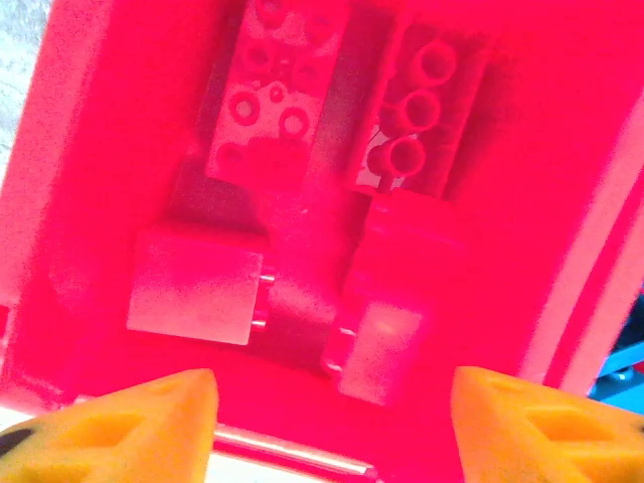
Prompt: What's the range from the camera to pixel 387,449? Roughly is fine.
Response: 13 cm

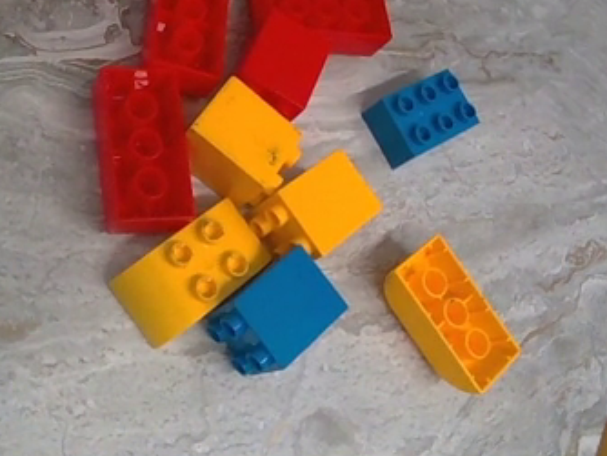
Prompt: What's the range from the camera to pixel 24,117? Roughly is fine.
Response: 28 cm

